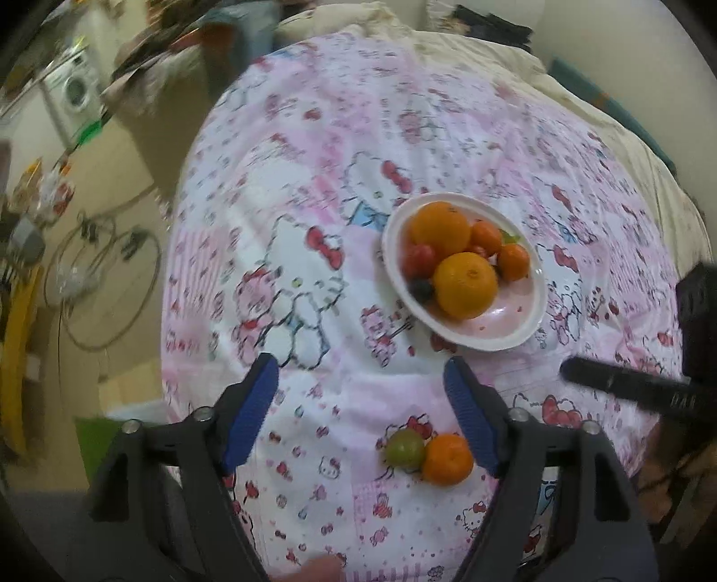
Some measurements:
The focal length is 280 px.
Input: If I'm looking through this camera, how far away is the cloth at (314,179)?
Output: 294 millimeters.
Input: Which is closer: the green fruit at (406,448), the white plate at (516,331)?
Output: The green fruit.
Input: I'm checking: the spot at pixel (270,289) further than 550 millimeters from the camera?
Output: No.
Input: What depth would a depth sensor at the camera report for the loose tangerine at (448,459)?
Output: 169 millimeters.
Input: Give me the depth of the spot at pixel (179,350).
Output: 233 millimeters.
Input: How much farther than the spot at pixel (463,143) is the spot at pixel (161,282) from the camera?
Output: 317 millimeters.
Input: What's the distance to the spot at pixel (419,188) from the camera position?
Output: 333 millimeters.
Input: Taking 1000 millimeters as the threshold, is the spot at pixel (180,157) beyond it from the camera?
Output: No.
